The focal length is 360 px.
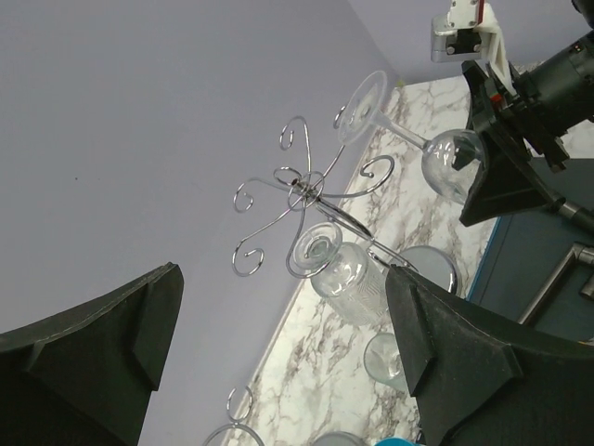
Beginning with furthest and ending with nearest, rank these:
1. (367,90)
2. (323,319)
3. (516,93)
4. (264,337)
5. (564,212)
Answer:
(264,337) > (323,319) > (564,212) > (367,90) > (516,93)

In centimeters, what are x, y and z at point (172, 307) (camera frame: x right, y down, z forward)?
(-4.9, 3.0, 13.8)

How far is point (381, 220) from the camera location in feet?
2.531

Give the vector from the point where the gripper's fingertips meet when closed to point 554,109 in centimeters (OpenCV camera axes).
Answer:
(20.2, -11.0, 12.7)

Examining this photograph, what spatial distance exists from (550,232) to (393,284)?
47.5cm

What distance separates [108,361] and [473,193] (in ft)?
1.044

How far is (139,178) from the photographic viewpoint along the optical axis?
23.74 inches

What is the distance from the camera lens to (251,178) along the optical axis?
2.388 ft

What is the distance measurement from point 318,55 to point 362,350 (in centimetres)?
62.1

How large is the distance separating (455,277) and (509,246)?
0.323ft

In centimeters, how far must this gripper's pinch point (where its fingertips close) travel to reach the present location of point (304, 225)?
69.4

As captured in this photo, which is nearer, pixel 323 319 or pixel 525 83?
pixel 525 83

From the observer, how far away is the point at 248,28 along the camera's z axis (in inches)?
26.77

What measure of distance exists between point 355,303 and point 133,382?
30.2 cm

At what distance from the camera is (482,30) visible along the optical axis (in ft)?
0.842

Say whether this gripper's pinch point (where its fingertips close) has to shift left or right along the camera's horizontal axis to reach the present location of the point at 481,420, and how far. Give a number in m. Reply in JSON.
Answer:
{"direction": "right", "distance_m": 0.044}

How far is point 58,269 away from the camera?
0.548 metres

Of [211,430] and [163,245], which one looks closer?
[163,245]

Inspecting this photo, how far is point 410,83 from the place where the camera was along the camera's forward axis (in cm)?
96.7

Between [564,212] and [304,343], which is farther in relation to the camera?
[304,343]

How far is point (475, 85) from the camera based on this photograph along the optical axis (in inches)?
13.19

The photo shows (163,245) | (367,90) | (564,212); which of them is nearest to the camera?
(367,90)

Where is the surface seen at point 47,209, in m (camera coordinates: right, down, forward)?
(-0.370, -0.026, 0.527)

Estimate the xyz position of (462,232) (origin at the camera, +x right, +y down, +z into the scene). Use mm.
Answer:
(286, 9, 637)

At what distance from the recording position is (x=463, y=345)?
82 millimetres

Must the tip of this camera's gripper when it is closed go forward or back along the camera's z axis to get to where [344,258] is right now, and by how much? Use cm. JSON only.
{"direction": "forward", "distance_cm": 21.9}

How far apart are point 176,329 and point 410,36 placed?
2.664 feet
